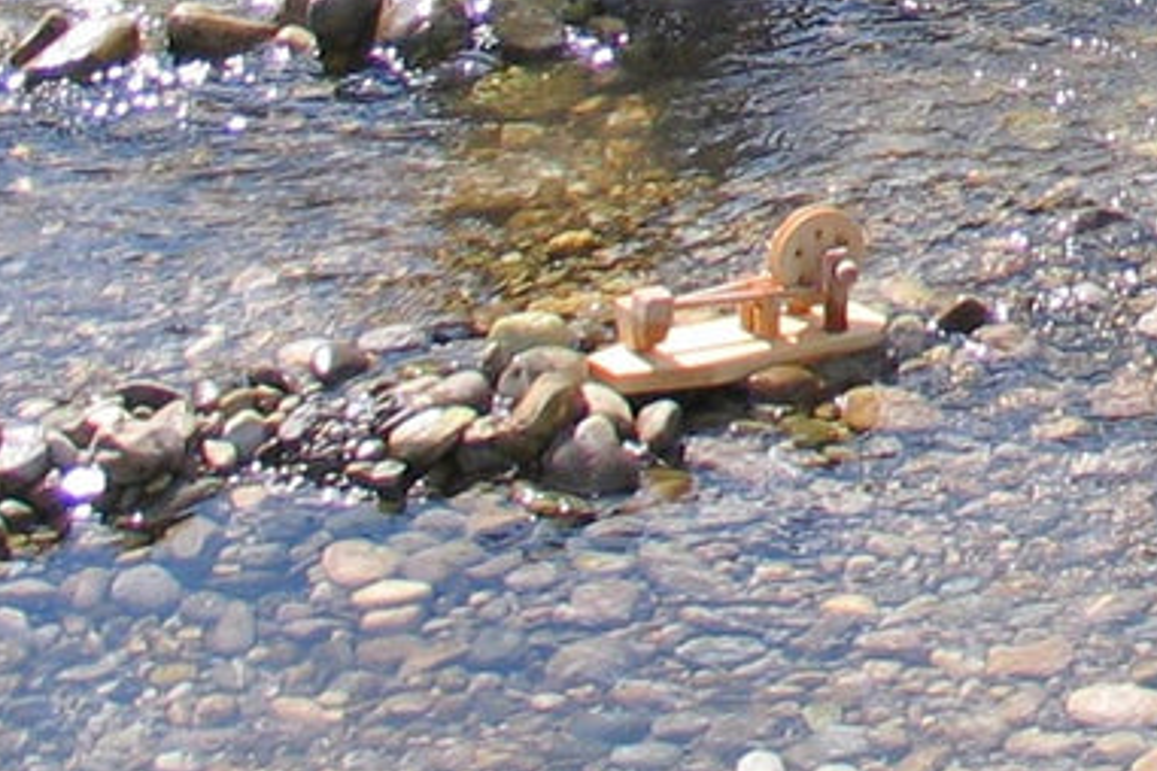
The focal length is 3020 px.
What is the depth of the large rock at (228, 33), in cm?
748.8
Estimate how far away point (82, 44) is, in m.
7.457
